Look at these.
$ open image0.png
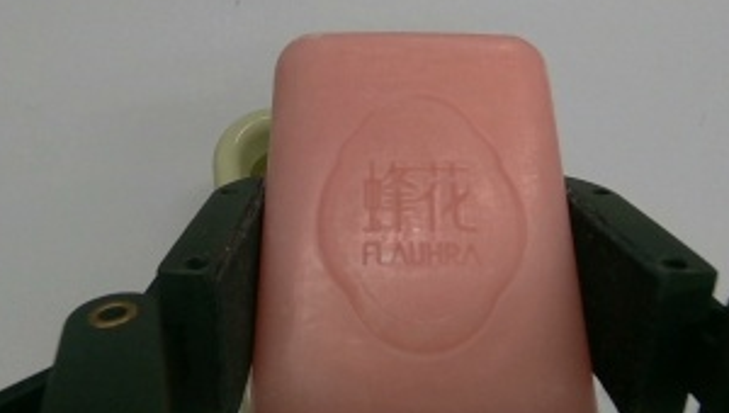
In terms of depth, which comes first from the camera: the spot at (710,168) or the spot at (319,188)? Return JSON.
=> {"estimate": "spot at (319,188)"}
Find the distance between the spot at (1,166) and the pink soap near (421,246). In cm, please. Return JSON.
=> {"estimate_cm": 18.6}
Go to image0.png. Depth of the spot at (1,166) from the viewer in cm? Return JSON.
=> {"estimate_cm": 19.1}
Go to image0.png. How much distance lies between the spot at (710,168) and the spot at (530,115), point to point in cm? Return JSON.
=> {"estimate_cm": 17.6}
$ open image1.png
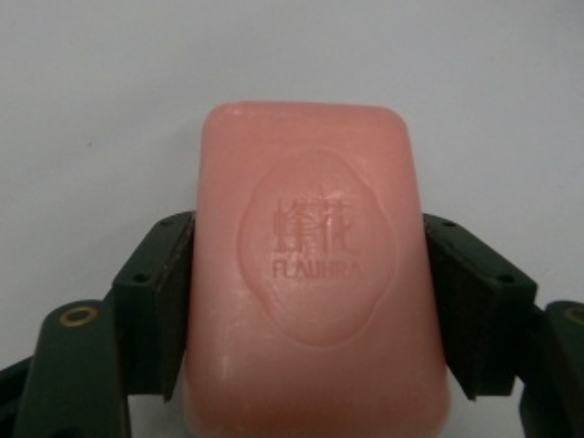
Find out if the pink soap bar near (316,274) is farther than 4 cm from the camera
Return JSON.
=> {"estimate": true}
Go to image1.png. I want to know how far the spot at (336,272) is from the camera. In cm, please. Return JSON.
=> {"estimate_cm": 7.6}
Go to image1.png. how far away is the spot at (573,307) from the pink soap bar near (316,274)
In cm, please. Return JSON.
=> {"estimate_cm": 4.3}
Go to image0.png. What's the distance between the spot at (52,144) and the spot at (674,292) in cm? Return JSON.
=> {"estimate_cm": 20.8}
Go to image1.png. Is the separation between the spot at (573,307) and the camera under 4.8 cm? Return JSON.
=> {"estimate": false}
